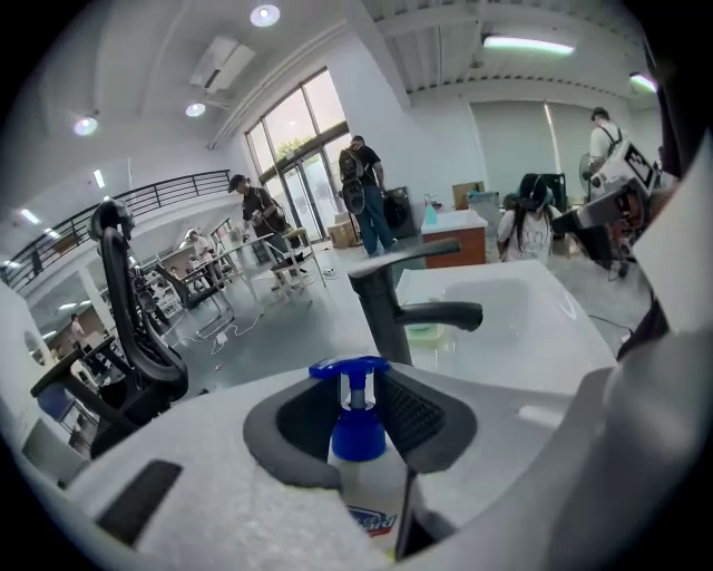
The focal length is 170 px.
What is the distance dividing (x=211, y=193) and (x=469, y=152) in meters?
7.06

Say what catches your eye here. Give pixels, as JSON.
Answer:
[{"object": "bottle", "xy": [361, 491]}]

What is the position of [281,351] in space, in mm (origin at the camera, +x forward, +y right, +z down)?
(1084, -533, 500)

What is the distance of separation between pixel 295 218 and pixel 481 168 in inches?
193.09

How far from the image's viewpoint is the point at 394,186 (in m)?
3.23

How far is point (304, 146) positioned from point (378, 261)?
5075 mm

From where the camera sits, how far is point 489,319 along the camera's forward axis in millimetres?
350

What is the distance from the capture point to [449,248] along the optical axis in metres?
0.12

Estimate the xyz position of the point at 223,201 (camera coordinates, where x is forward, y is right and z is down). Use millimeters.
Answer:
(4429, -4430, -2672)

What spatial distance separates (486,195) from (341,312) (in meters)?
3.23

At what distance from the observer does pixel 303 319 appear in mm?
1402

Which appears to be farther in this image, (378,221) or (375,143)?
(375,143)

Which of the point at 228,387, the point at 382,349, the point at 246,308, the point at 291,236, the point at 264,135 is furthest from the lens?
the point at 264,135

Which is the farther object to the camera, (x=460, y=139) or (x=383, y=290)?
(x=460, y=139)

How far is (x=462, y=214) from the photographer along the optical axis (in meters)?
1.16

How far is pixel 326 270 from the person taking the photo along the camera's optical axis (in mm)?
2432

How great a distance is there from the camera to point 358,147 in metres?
1.92

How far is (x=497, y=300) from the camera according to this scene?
1.096ft
